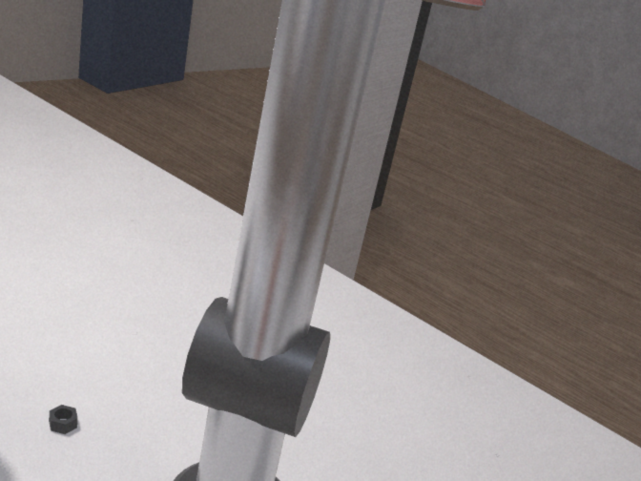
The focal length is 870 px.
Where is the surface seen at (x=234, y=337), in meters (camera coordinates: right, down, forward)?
(-0.040, 0.044, 0.399)

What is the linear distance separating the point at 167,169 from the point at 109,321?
2149 millimetres

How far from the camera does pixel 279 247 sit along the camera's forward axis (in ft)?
1.22

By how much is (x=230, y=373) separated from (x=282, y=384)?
0.03 metres

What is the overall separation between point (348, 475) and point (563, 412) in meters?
0.19

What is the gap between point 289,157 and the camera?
355mm

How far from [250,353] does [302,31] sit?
0.15 meters

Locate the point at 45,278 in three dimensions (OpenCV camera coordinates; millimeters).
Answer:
(-213, 29, 672)

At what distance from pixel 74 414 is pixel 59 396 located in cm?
3.0

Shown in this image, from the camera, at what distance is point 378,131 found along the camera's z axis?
193.8 centimetres

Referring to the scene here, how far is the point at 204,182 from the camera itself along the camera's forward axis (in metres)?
2.71

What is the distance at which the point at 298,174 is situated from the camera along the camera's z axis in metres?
0.36

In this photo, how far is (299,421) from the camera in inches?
16.09

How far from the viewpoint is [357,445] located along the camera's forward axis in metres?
0.57

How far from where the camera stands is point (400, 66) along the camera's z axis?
74.34 inches

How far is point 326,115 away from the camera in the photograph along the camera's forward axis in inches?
13.69

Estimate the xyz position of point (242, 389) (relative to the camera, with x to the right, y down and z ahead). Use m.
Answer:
(-0.036, 0.068, 0.399)

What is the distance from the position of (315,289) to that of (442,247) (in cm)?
227.0
